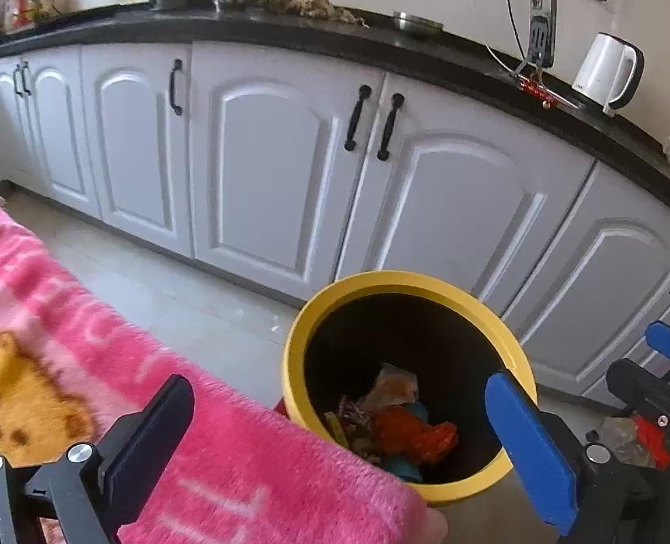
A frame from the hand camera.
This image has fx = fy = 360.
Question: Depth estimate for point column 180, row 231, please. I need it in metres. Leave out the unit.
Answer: 0.910

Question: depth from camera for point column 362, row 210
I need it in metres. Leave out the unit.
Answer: 0.703

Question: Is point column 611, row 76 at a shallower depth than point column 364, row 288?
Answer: no

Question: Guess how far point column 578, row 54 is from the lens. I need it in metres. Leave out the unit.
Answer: 0.740

